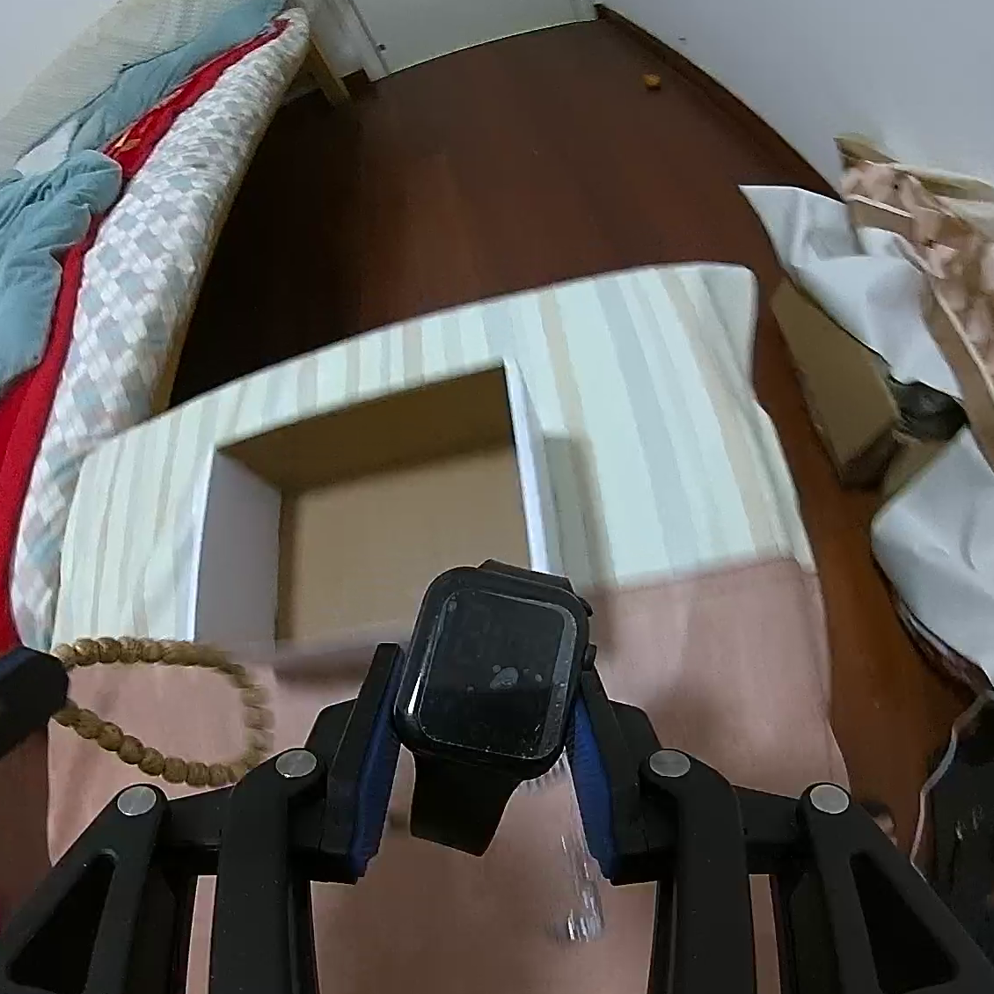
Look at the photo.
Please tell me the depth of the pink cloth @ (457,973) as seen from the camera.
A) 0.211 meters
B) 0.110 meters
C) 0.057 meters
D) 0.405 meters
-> A
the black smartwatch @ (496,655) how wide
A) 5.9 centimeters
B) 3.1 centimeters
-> B
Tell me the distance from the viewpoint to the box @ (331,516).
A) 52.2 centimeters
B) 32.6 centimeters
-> B
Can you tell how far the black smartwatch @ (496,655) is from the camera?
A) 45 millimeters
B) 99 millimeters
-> B
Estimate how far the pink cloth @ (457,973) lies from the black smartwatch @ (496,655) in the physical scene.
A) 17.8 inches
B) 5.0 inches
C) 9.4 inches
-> C
